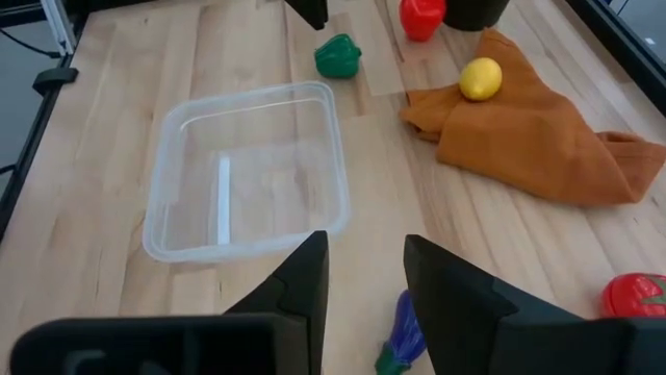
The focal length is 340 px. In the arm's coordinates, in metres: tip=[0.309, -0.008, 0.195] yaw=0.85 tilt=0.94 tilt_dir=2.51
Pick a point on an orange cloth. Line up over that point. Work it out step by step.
Orange cloth: at (531, 141)
Going straight down, the gripper lands at: (373, 347)
Offset right in the picture ≈ 0.158 m
Offset up in the picture ≈ 0.168 m
Picture right, in the arm's axes = (cos(yaw), sin(yaw)) = (cos(0.85), sin(0.85)) = (0.660, 0.751)
Picture up, in the arm's axes = (-sin(yaw), cos(yaw)) = (-0.751, 0.660)
Move = offset right * picture right + offset up * picture up = 0.158 * (0.660, 0.751) + 0.168 * (-0.751, 0.660) = (-0.022, 0.230) m
Target = tip + move = (0.309, -0.008) + (-0.022, 0.230) = (0.287, 0.222) m
Distance to move = sqrt((-0.022)^2 + 0.230^2) = 0.231 m
Lined up already (within 0.02 m)? 0.231 >= 0.02, so no
